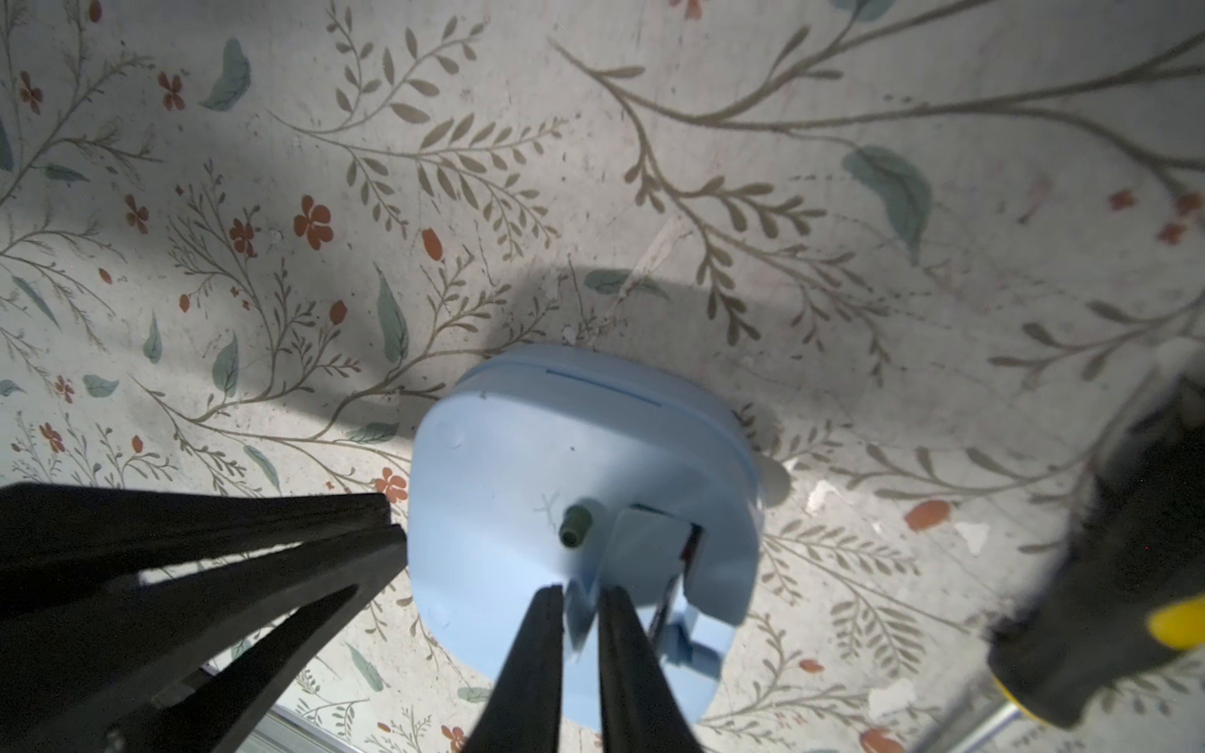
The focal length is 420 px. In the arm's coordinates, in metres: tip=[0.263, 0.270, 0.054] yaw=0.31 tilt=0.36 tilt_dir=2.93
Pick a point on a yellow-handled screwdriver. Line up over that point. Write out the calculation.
Yellow-handled screwdriver: at (1073, 660)
Going straight down, the gripper lands at: (596, 585)
Error right in the image ~ 0.108 m
Error up in the image ~ -0.013 m
Image right, in the arm's axes = (cos(yaw), sin(yaw)) = (cos(0.31), sin(0.31)) = (0.952, 0.305)
Image up, in the arm's axes = (-sin(yaw), cos(yaw)) = (-0.305, 0.952)
Move = error right * image right + error up * image up = 0.108 * (0.952, 0.305) + (-0.013) * (-0.305, 0.952) = (0.107, 0.021) m
Target = tip + move = (0.263, 0.270) + (0.107, 0.021) = (0.370, 0.291) m
Distance to move = sqrt(0.107**2 + 0.021**2) = 0.109 m
Already lined up (within 0.02 m)? 0.109 >= 0.02, so no
